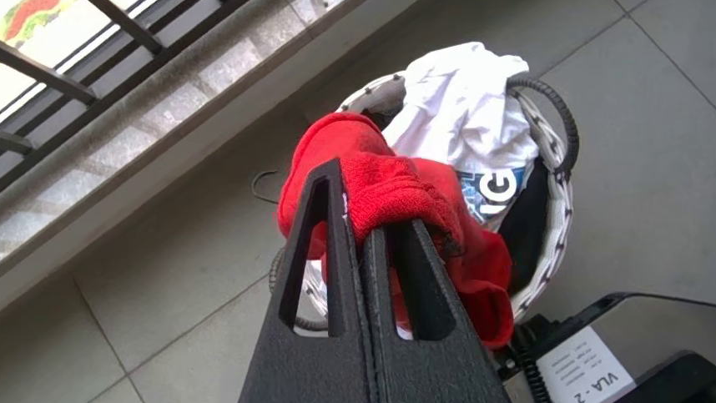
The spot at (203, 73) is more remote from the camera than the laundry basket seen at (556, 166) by 14 cm.
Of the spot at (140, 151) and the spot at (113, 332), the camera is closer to the spot at (140, 151).
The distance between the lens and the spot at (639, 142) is 106 cm.
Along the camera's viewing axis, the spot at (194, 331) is 109 cm out.
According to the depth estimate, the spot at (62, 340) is 109 cm from the camera.
